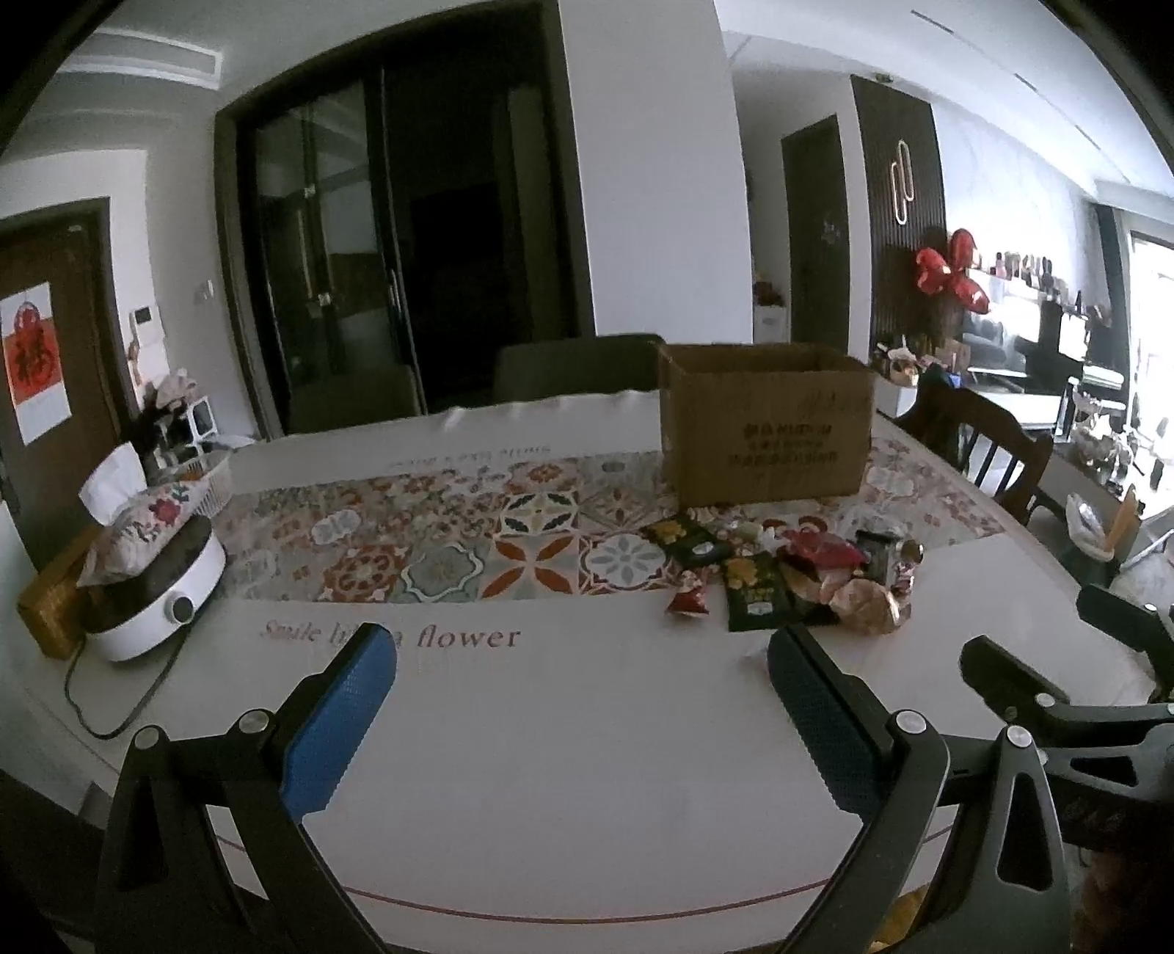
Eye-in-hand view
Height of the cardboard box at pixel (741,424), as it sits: 151 millimetres
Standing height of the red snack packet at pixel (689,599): 20 millimetres
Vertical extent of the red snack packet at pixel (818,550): 24 millimetres
